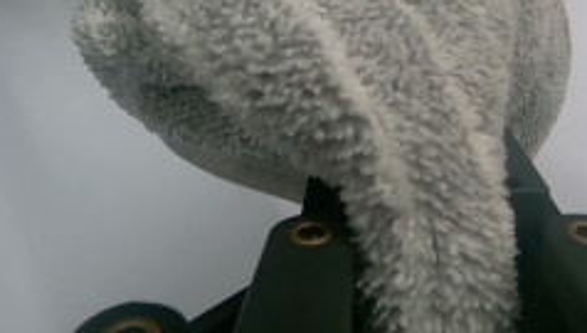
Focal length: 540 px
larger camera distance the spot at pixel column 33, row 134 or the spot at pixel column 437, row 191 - the spot at pixel column 33, row 134
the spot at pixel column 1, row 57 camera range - 362 millimeters
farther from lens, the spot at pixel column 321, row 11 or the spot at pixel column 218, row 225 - the spot at pixel column 218, row 225
